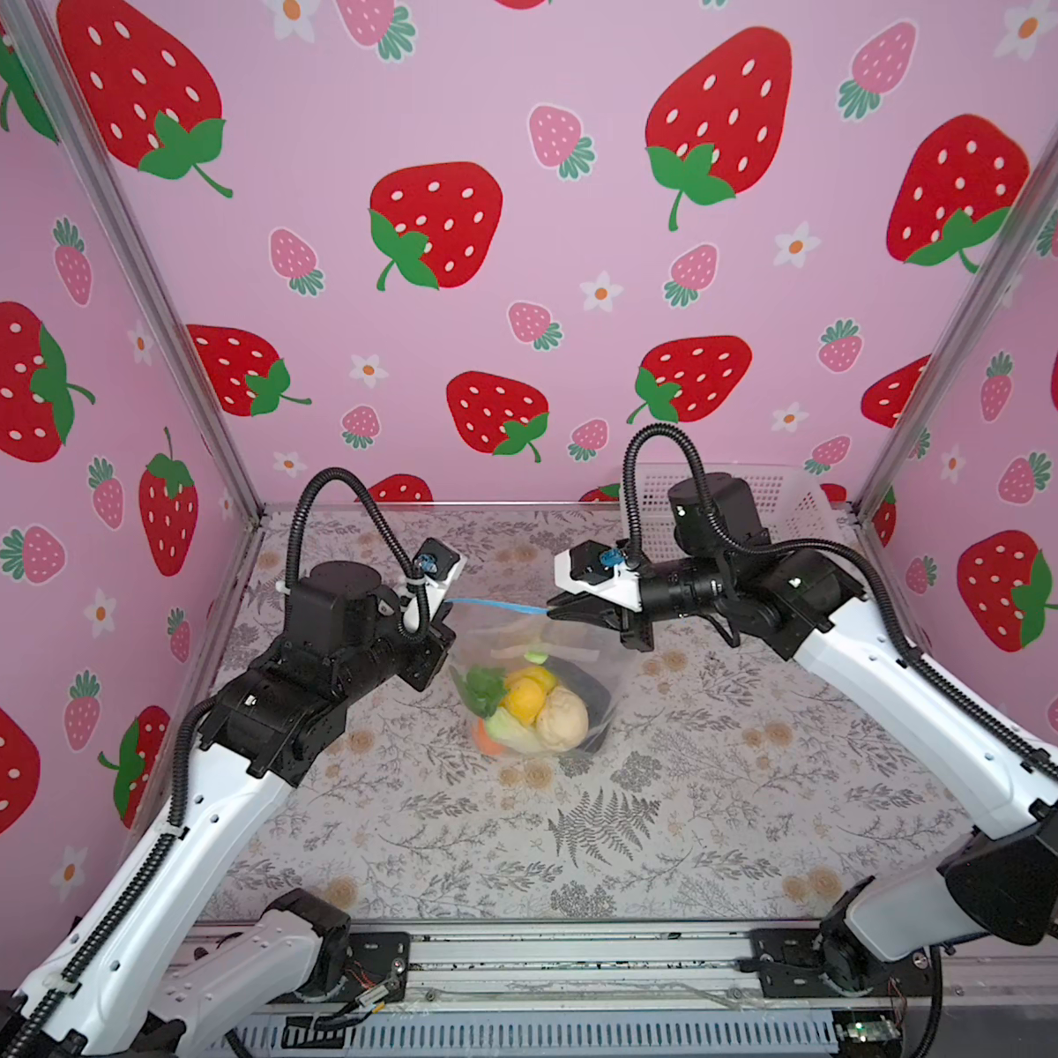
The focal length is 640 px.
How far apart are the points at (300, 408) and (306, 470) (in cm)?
13.9
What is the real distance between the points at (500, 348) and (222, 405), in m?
0.49
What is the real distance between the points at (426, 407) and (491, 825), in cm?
68.4
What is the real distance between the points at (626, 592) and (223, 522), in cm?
88.8
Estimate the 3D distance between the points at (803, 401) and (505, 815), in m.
0.84
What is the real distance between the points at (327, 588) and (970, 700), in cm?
47.7
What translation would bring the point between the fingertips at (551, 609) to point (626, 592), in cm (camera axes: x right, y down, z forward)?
6.9, -2.0, -6.4
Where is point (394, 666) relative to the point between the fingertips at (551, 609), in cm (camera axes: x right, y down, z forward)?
-14.8, 4.8, -8.4
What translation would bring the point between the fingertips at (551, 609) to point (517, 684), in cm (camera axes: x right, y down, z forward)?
-3.7, 10.8, 15.8
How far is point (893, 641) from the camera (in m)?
0.48
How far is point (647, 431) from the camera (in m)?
0.52
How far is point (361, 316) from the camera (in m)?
0.98
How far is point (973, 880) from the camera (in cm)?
45.9
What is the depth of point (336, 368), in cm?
105.5
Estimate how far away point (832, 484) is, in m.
1.23
